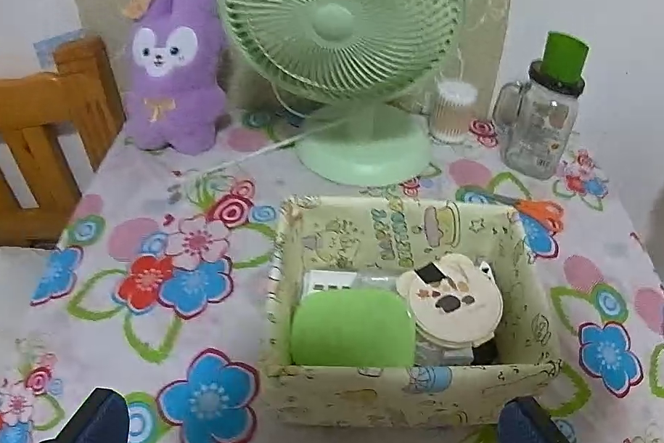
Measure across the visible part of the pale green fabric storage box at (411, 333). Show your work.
Real size: about 18.0 cm
Opposite edges: (408, 426), (416, 199)
Size in pixels = sqrt((416 - 408)^2 + (426 - 199)^2) = 227 px
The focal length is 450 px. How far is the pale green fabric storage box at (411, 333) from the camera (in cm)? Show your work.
Depth = focal length * real size / size in pixels = 450 * 18.0 / 227 = 35.7 cm
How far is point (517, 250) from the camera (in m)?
0.34
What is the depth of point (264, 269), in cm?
44.2
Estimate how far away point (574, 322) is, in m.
0.39
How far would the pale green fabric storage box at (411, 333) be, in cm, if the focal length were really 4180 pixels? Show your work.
Depth = focal length * real size / size in pixels = 4180 * 18.0 / 227 = 331.5 cm
